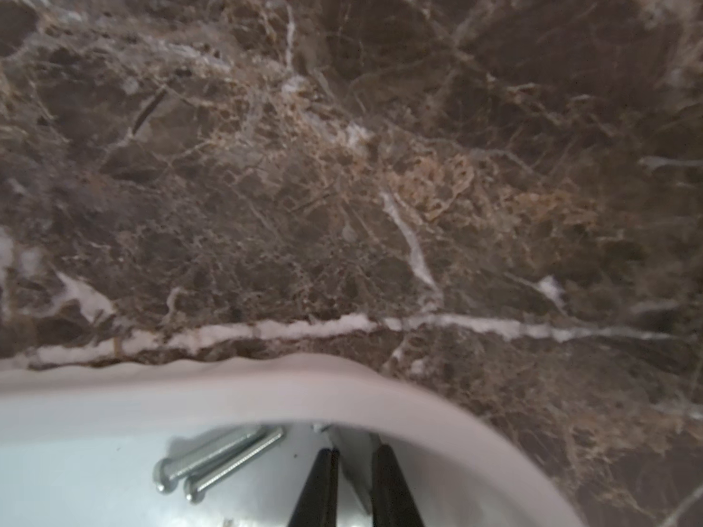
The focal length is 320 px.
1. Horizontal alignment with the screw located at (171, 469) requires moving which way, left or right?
Pretty sure it's left.
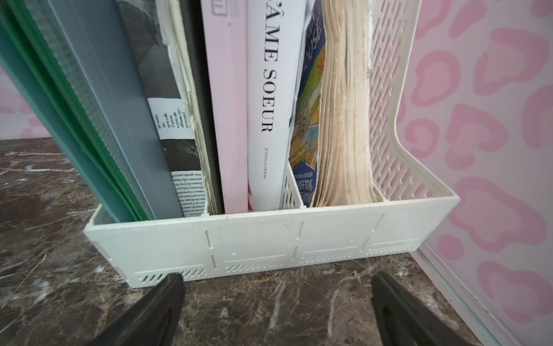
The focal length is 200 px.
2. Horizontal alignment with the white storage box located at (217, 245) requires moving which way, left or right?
Pretty sure it's left.
